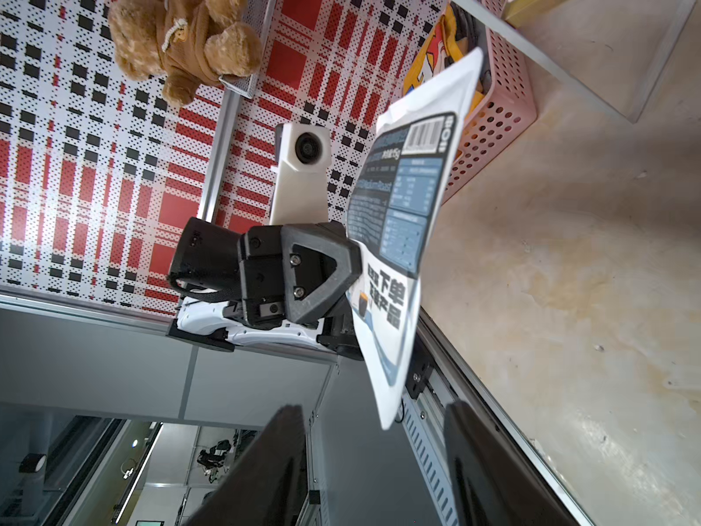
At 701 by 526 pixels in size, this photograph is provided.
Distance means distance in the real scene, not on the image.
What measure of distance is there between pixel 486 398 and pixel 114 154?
0.806 metres

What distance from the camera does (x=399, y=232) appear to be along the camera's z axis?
112 millimetres

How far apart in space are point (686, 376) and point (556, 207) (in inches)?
6.92

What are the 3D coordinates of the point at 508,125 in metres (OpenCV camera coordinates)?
(0.212, -0.171, 0.377)

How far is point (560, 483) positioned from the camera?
0.781 ft

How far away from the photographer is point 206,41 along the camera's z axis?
49.5 cm

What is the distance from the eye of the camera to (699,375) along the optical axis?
17.5 cm

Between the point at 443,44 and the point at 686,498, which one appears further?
the point at 443,44

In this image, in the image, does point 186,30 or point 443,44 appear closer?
point 443,44

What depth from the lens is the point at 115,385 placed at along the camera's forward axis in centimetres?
93.8

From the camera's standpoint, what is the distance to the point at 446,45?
45.1cm

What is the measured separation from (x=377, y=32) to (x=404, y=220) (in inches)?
28.41

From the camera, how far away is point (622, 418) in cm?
20.7

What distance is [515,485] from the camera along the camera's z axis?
0.063 metres

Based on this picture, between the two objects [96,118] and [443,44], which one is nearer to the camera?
[443,44]

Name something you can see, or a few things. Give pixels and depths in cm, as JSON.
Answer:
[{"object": "pink basket", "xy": [488, 118], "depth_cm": 36.5}]

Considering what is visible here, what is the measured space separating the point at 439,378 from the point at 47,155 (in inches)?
33.28

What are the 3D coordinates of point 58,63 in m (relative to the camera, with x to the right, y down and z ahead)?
(-0.547, -0.351, 0.588)
